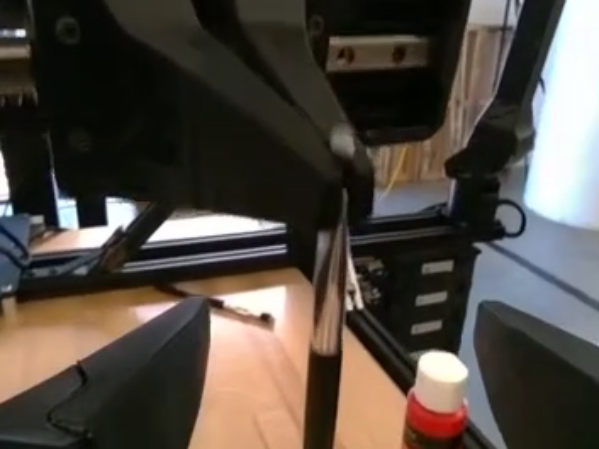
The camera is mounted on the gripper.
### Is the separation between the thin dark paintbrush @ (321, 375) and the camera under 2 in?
no

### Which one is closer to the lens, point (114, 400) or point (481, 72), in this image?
Closer: point (114, 400)

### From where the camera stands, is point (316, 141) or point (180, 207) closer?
Point (316, 141) is closer.

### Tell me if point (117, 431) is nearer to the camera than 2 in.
no

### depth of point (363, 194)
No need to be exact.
I'd say 3 in.

